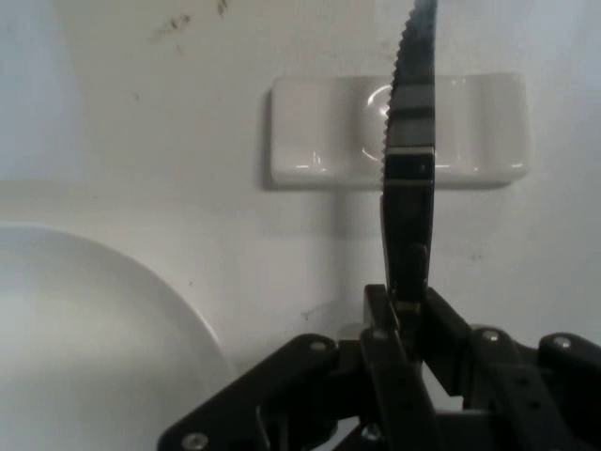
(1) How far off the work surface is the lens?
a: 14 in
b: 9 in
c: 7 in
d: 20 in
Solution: b
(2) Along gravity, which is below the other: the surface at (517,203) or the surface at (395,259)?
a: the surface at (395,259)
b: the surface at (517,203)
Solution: b
